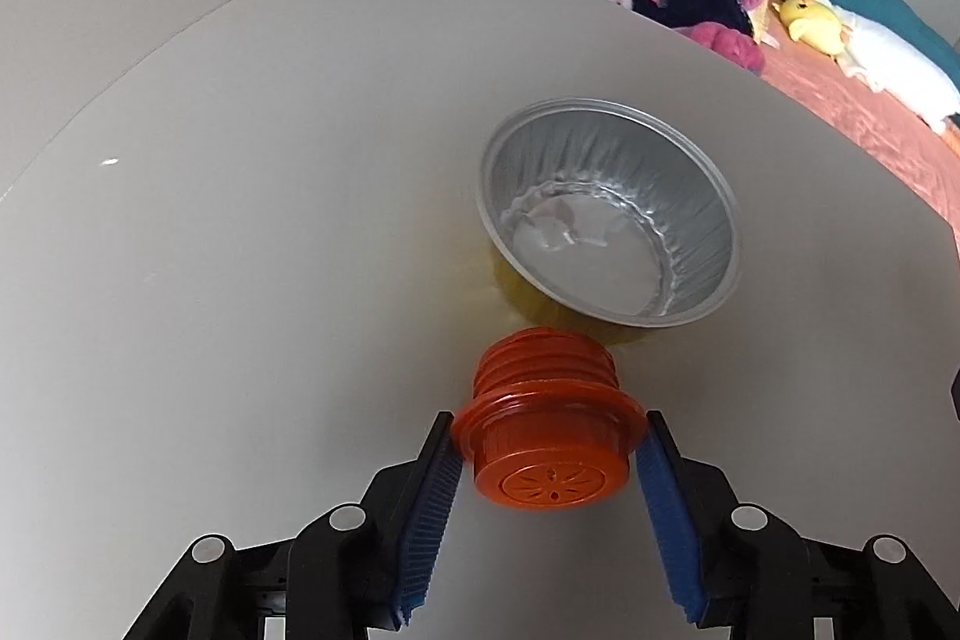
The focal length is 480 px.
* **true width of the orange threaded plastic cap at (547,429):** 0.036 metres
